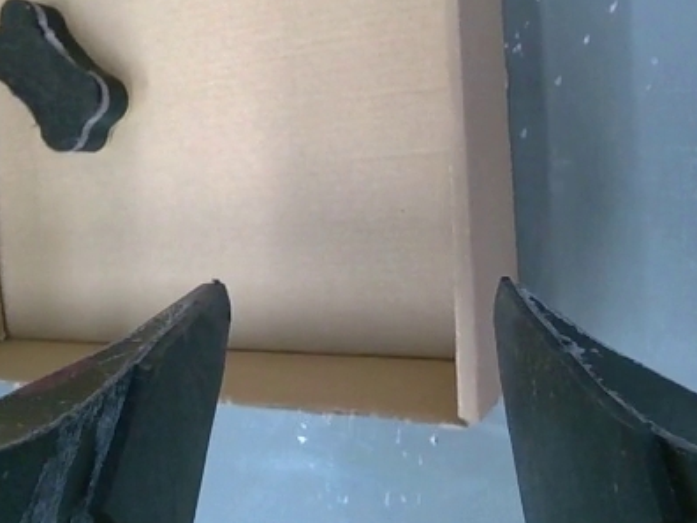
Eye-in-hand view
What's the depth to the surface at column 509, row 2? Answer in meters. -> 0.227 m.
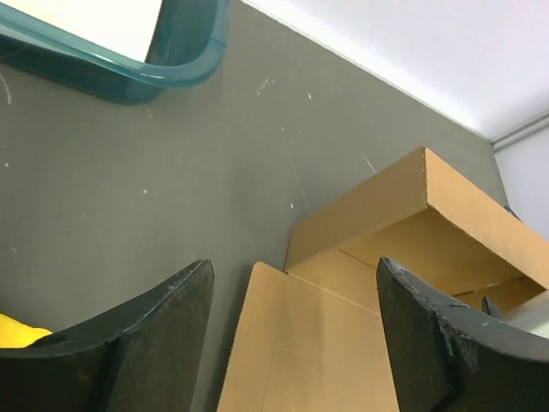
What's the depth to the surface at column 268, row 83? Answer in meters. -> 0.513 m.
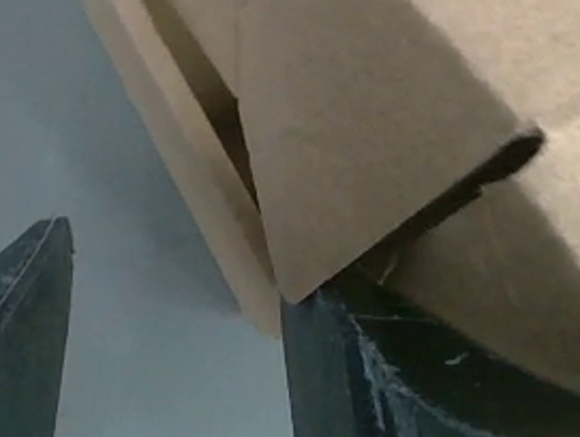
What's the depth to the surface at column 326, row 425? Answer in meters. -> 0.106 m.
